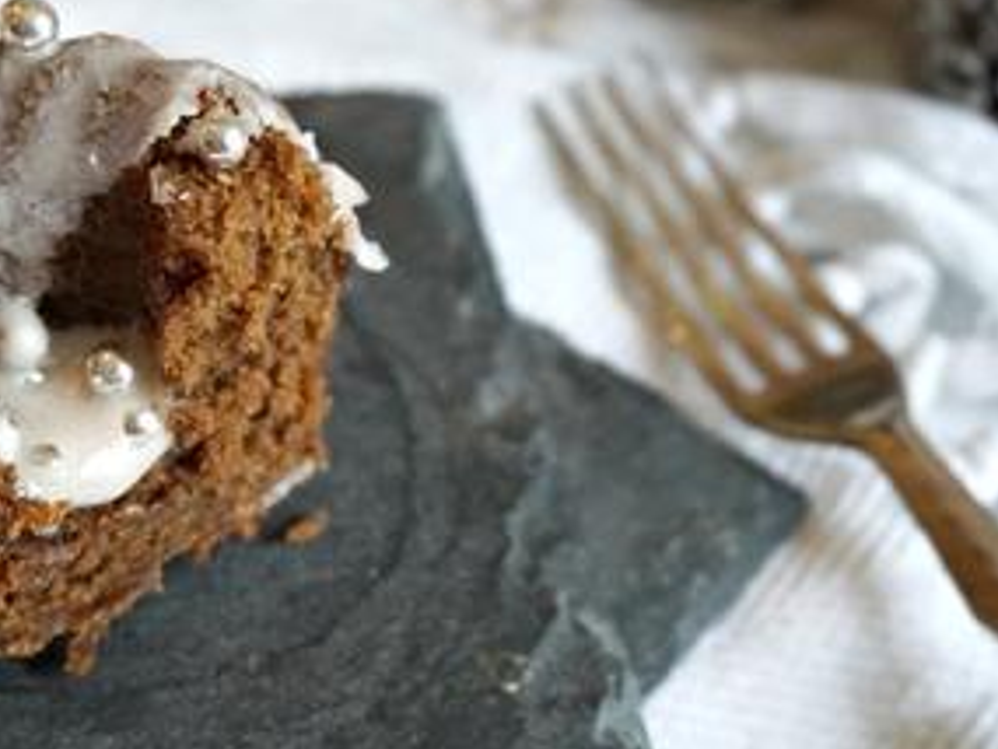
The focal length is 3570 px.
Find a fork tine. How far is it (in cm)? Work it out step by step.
Location: (639, 260)
Edges: (544, 103), (733, 404)
Size in pixels = √((733 − 544)² + (404 − 103)²) = 355 px
True size ≈ 4.4 cm
Depth = focal length × true size / size in pixels = 3570 × 4.4 / 355 = 44.2 cm
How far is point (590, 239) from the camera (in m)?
0.460
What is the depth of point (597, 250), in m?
0.458
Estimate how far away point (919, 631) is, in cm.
40.6
